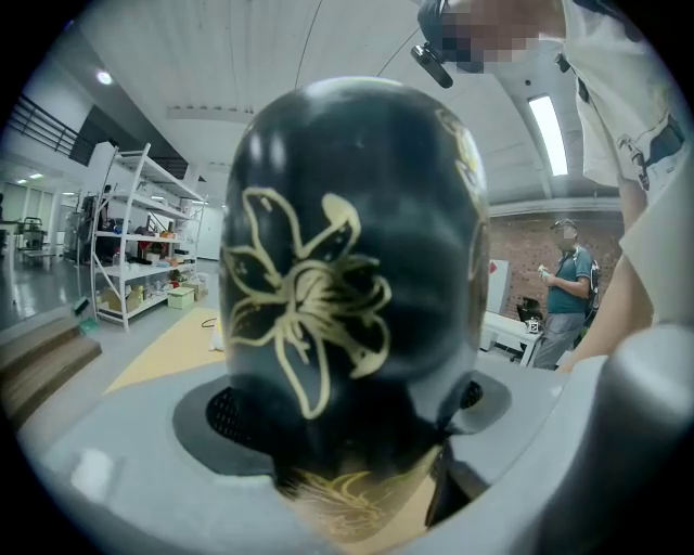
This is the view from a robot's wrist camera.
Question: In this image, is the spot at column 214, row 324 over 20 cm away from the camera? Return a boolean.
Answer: True

